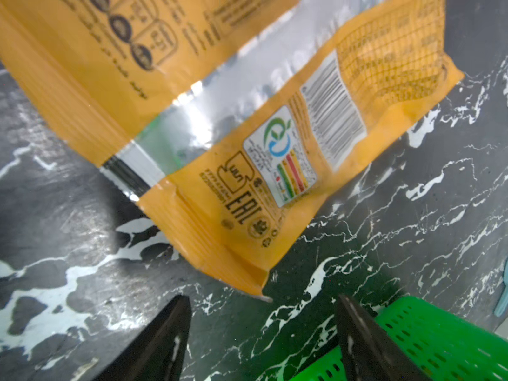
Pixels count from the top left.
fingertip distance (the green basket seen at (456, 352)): 15.2 centimetres
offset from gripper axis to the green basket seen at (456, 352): right: 13.2 centimetres, down: 7.3 centimetres
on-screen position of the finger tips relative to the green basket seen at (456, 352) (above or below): above
